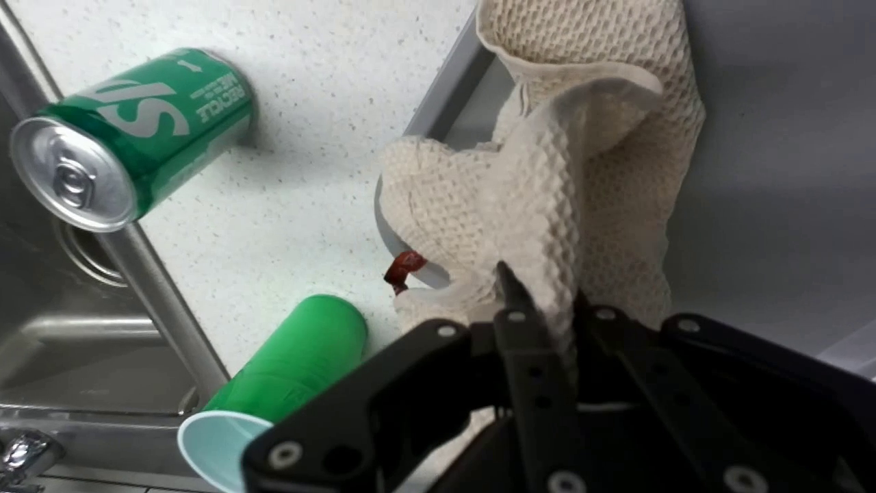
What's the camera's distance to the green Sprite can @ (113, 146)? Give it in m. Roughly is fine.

around 0.20 m

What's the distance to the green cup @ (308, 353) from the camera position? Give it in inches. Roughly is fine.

around 12 in

